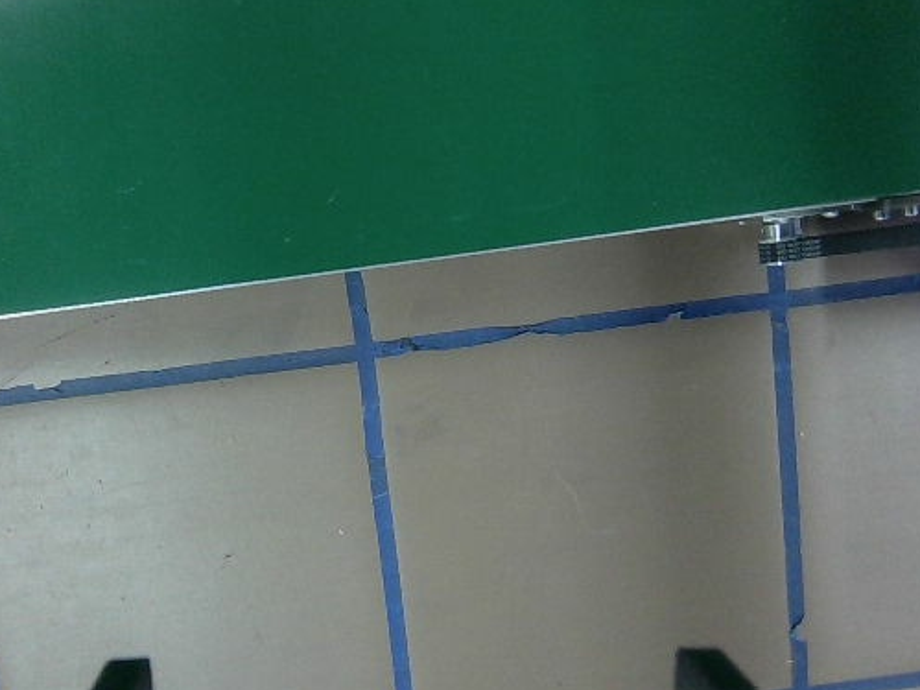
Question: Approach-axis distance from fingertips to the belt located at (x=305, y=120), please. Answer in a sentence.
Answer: Measured along the approach axis, the fingertips are short of the belt located at (x=305, y=120) by 10.4 in.

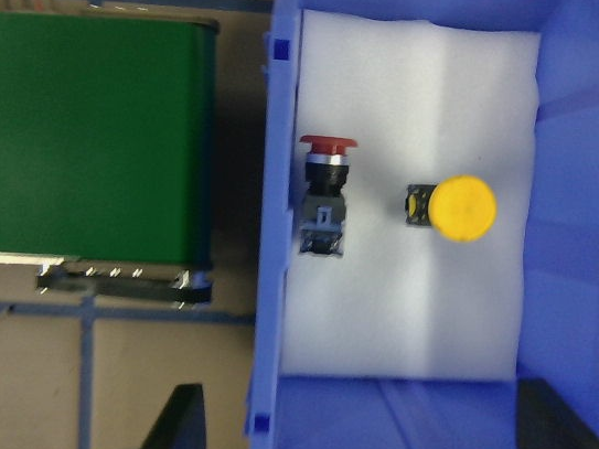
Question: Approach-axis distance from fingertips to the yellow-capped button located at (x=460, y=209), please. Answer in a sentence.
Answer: Measured along the approach axis, the fingertips are short of the yellow-capped button located at (x=460, y=209) by 5.4 in.

